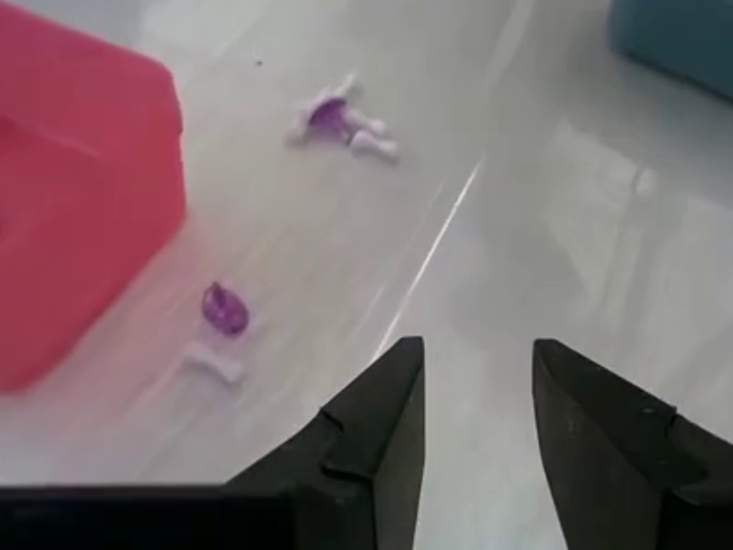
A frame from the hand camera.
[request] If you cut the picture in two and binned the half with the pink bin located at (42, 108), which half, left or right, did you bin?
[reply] Left.
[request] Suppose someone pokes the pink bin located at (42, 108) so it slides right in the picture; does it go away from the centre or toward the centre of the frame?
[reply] Toward the centre.
